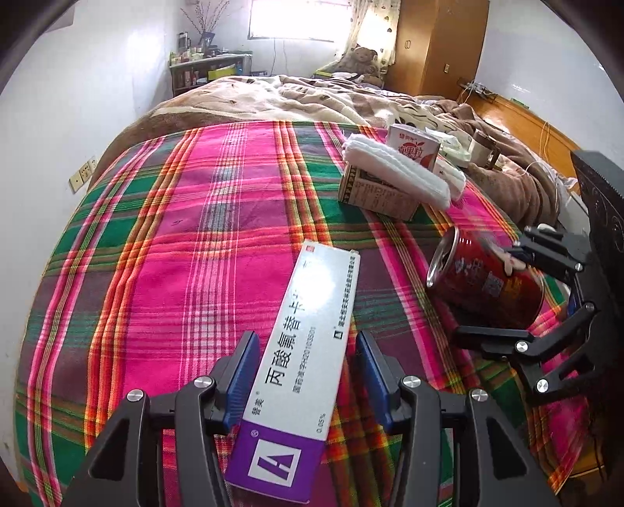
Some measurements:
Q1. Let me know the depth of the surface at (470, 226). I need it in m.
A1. 0.217

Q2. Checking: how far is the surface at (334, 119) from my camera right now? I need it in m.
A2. 0.518

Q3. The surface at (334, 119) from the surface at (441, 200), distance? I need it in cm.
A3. 49.3

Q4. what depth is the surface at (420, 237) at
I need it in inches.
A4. 7.5

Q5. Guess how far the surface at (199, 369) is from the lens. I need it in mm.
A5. 107

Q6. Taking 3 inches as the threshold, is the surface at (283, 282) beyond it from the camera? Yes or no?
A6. Yes

